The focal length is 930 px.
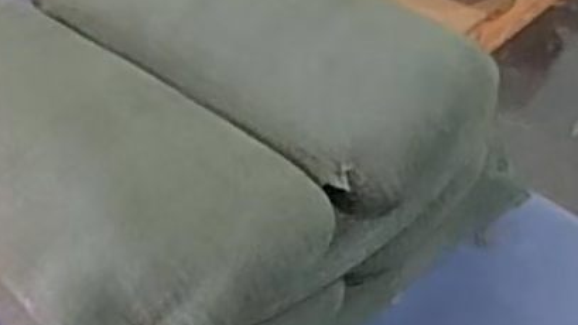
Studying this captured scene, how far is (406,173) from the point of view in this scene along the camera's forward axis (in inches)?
28.76

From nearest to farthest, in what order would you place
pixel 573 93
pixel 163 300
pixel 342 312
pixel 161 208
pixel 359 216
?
pixel 163 300
pixel 161 208
pixel 359 216
pixel 342 312
pixel 573 93

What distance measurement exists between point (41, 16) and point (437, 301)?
18.14 inches

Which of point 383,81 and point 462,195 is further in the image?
point 462,195

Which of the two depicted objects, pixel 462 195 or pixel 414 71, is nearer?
pixel 414 71

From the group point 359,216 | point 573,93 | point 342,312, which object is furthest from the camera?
point 573,93

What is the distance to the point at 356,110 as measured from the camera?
0.753 metres

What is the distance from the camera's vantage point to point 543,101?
2352 millimetres

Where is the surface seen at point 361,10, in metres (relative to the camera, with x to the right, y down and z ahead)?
(0.064, -0.136, 0.830)

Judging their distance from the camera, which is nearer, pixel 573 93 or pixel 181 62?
pixel 181 62

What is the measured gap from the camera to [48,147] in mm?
704

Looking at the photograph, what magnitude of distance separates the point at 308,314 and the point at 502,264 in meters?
0.248

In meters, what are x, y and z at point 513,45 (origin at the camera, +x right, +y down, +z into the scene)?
(0.582, -0.303, 2.426)

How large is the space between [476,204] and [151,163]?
359 mm

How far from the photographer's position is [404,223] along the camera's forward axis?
2.566 feet

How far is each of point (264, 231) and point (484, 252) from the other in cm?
35.1

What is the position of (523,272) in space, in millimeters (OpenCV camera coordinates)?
(228, 107, 920)

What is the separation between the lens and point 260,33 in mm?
816

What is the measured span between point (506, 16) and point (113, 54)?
166.6 cm

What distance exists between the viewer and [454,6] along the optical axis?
2.293m

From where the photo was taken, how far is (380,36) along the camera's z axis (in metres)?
0.806

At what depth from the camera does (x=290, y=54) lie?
0.803 meters

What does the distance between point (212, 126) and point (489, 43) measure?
66.66 inches
